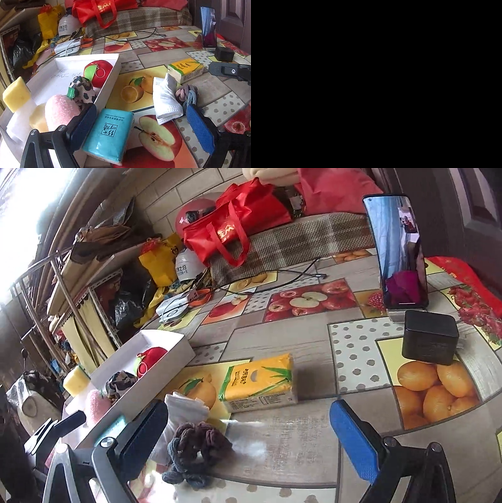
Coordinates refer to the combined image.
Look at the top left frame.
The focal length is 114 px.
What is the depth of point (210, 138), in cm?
6.1
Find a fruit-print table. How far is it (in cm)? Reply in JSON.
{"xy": [157, 57], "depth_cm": 33.5}
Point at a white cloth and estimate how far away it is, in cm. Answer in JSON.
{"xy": [165, 99], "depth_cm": 15.4}
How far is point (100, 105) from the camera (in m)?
0.164
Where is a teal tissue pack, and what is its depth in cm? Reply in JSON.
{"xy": [109, 135], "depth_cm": 11.8}
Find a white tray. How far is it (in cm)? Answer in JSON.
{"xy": [113, 81], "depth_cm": 23.0}
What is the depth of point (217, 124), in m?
0.140
